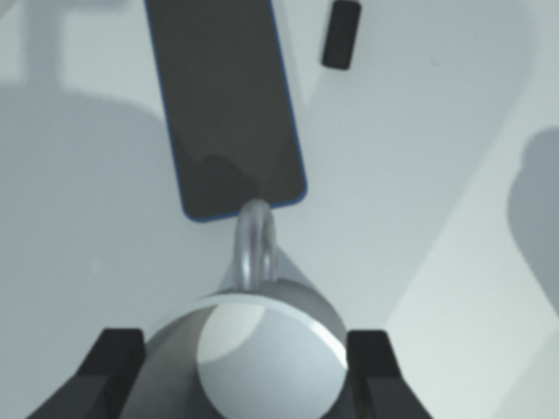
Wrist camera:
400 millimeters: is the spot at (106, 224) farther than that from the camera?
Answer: No.
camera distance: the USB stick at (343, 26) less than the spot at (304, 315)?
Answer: No.
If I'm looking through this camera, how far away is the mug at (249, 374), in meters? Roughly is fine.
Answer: Relative to the camera, the mug at (249, 374) sits at a depth of 0.26 meters.
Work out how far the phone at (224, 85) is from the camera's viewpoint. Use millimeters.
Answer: Along the camera's viewing axis, the phone at (224, 85) is 268 millimeters out.
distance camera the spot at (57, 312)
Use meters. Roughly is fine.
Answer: Looking through the camera, the spot at (57, 312) is about 0.27 meters away.
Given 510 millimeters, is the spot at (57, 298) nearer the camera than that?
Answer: Yes.
